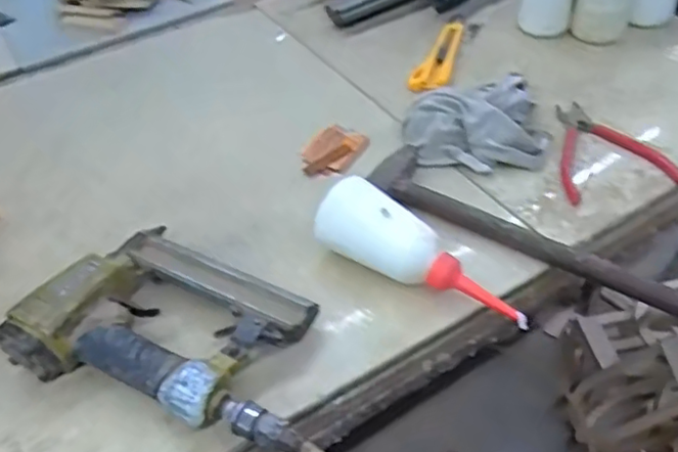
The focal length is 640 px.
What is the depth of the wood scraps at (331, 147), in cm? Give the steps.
Opposite edges: (308, 176), (353, 131)
Physical span across the view ≈ 6.3 cm
Span in the image = sqrt((353 - 308)^2 + (176 - 131)^2) = 64 px
Distance from the camera = focal length * physical span / span in the image = 640 * 6.3 / 64 = 63.0 cm
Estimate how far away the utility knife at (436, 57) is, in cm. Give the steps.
Opposite edges: (463, 24), (415, 92)
Physical span across the view ≈ 9.9 cm
Span in the image = sqrt((463 - 415)^2 + (92 - 24)^2) = 83 px
Distance from the camera = focal length * physical span / span in the image = 640 * 9.9 / 83 = 76.3 cm
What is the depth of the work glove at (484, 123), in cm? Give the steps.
Opposite edges: (401, 134), (547, 134)
Physical span across the view ≈ 14.3 cm
Span in the image = 547 - 401 = 146 px
Distance from the camera = focal length * physical span / span in the image = 640 * 14.3 / 146 = 62.7 cm
